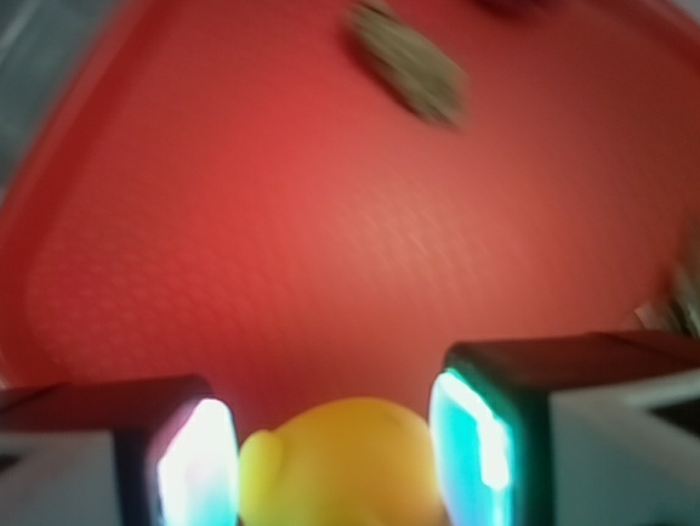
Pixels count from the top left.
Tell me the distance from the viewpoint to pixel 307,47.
172 millimetres

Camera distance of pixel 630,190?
172 millimetres

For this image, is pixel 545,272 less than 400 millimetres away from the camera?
yes

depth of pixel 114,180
164 millimetres

